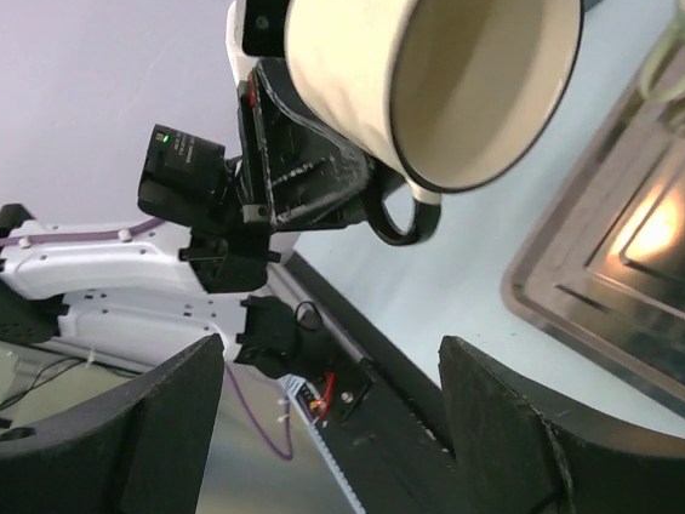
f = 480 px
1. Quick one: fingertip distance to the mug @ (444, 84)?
My estimate: 0.121 meters.
